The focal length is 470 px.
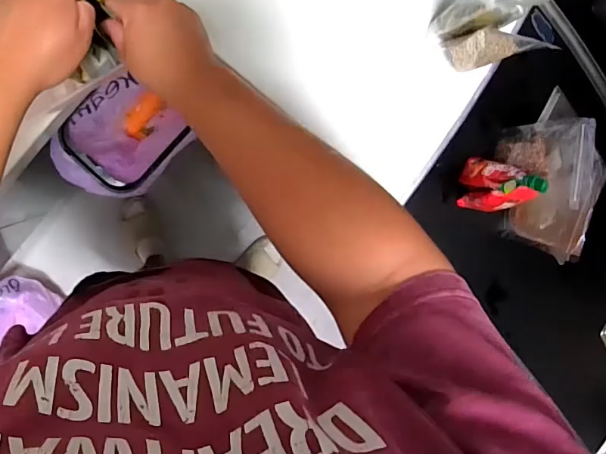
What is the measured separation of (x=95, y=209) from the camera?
112.5 centimetres

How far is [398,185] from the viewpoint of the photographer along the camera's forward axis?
60.1 cm

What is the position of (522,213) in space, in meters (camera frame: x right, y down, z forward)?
(0.326, -0.013, 0.631)

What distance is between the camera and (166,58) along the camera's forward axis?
1.121ft

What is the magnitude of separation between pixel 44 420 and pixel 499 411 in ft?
0.76

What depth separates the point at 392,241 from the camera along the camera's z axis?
11.96 inches

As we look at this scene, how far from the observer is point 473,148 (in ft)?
2.11

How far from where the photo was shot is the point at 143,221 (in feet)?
3.89

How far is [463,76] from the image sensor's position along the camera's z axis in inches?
24.83

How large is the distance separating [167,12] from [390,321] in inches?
11.46

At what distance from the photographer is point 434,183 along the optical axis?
655mm

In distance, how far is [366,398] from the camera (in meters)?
0.23

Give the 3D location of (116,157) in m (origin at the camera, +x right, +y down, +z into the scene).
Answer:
(-0.283, -0.106, 0.665)

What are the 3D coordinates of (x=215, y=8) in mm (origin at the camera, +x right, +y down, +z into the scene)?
(-97, -265, 513)
